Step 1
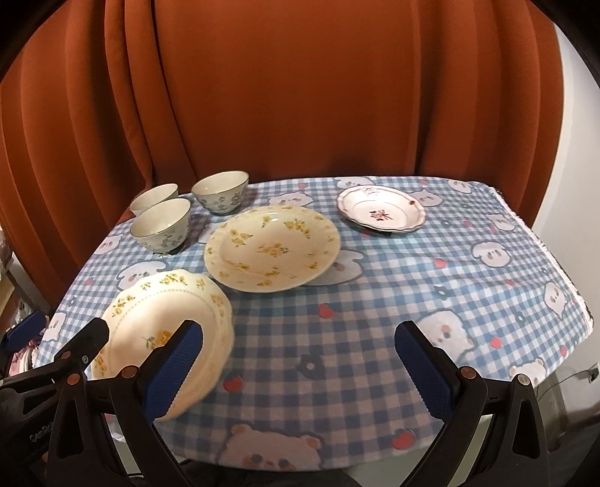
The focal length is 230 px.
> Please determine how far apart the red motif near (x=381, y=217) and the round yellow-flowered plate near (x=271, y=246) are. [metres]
0.222 m
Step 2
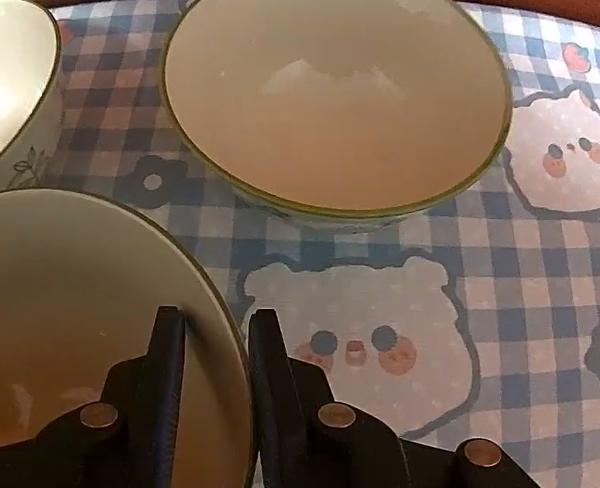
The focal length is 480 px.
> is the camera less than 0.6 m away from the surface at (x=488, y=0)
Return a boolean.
True
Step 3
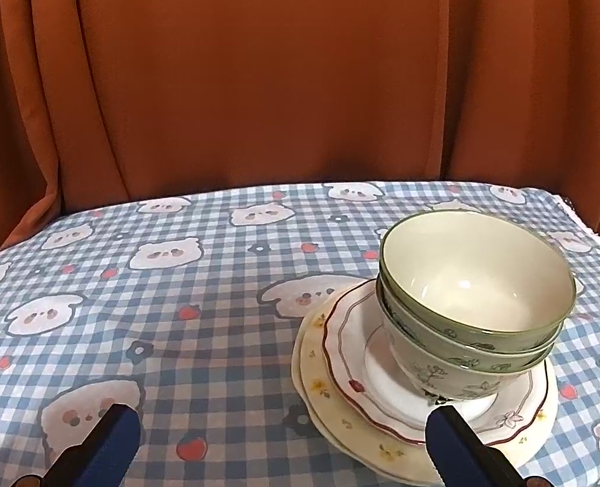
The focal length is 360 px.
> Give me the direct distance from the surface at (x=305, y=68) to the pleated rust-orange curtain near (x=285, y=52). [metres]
0.044 m
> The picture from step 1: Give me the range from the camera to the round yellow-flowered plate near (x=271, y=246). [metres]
0.378 m
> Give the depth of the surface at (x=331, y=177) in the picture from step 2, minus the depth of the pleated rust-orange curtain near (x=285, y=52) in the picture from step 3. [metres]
-0.353 m
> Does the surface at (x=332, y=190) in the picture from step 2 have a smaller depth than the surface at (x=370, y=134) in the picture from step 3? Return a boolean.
True
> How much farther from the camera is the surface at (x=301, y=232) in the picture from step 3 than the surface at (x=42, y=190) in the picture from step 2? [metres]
0.395 m
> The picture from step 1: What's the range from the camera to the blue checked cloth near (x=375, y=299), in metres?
0.291 m
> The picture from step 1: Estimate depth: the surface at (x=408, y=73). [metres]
0.372 m
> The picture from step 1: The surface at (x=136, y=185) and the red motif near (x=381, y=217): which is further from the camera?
The surface at (x=136, y=185)
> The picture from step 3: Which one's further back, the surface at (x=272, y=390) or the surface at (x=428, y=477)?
The surface at (x=272, y=390)
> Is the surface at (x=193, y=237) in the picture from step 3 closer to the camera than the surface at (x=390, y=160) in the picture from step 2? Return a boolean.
False
